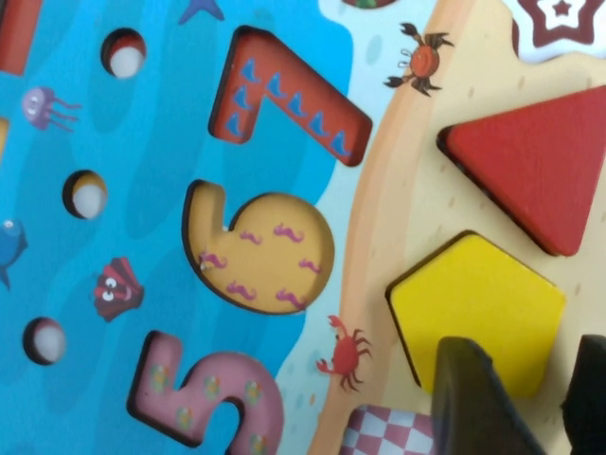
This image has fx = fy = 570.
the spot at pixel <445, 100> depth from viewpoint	131 mm
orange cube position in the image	not found
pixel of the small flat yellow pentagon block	<478, 314>
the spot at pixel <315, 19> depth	138 mm
